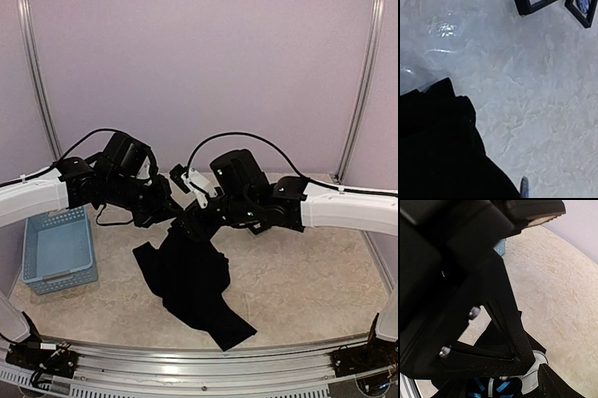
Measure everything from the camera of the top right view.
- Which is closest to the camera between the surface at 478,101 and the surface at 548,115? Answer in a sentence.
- Between the surface at 478,101 and the surface at 548,115, the one closer to the camera is the surface at 478,101.
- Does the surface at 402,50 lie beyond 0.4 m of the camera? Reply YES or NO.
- NO
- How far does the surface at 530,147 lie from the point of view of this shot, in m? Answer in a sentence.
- In camera coordinates, the surface at 530,147 has a depth of 0.415 m.
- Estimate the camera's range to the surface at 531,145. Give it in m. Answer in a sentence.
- The surface at 531,145 is at a depth of 0.417 m.
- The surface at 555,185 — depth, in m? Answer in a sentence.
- The range from the camera to the surface at 555,185 is 0.463 m.
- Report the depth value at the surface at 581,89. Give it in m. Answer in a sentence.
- The camera's distance to the surface at 581,89 comes out to 0.487 m.
